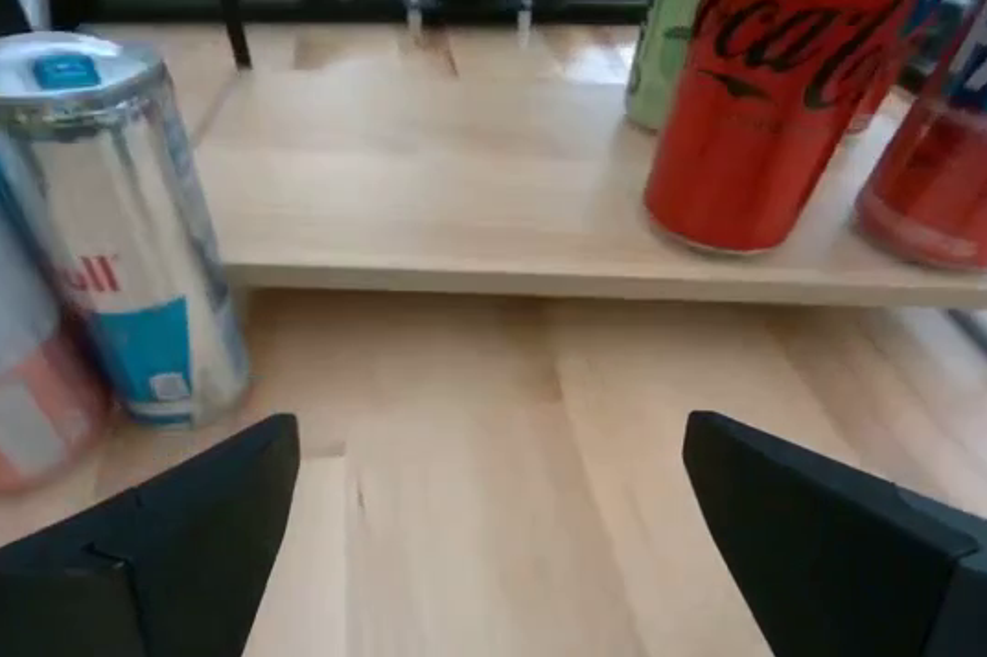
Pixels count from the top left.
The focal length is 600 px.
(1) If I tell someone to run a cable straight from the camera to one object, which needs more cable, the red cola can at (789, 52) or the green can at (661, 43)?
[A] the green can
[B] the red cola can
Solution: A
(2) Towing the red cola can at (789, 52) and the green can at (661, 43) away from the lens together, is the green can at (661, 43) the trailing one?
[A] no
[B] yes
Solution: A
